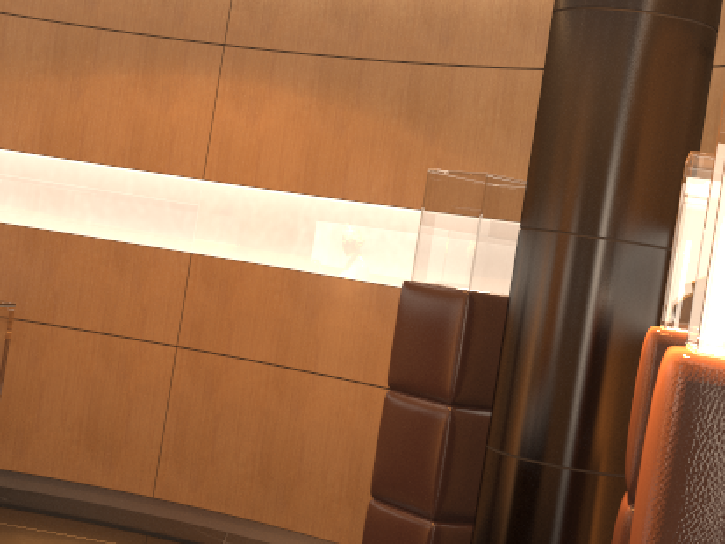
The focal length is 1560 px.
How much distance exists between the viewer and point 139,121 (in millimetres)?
8474

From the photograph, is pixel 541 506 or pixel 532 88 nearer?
pixel 541 506

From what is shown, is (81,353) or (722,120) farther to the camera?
(81,353)

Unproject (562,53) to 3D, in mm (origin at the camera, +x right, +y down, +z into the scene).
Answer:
(739, -816, 5882)

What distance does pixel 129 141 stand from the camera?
8.48 metres

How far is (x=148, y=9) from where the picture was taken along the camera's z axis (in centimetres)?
847

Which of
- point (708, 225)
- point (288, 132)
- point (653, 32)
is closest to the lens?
point (708, 225)

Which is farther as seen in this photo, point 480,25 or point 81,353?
point 81,353

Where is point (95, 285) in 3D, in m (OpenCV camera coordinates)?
(-1.47, 0.07, 8.48)

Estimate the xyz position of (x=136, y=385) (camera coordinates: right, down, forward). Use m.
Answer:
(-1.24, 0.62, 8.47)

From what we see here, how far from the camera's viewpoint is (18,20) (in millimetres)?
8427

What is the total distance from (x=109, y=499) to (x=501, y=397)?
330 centimetres

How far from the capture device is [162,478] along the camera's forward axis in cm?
843

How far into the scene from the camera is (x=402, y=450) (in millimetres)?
6807

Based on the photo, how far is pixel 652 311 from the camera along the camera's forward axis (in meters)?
5.80

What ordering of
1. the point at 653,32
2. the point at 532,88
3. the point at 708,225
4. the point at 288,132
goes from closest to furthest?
the point at 708,225 → the point at 653,32 → the point at 532,88 → the point at 288,132

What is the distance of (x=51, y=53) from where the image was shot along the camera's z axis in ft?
27.8

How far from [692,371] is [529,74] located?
17.7 feet

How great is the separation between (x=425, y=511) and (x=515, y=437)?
3.14ft

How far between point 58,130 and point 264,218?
126cm

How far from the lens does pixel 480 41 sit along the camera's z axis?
25.7ft

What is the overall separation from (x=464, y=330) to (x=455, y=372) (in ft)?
0.59

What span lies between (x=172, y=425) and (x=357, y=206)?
1570 millimetres
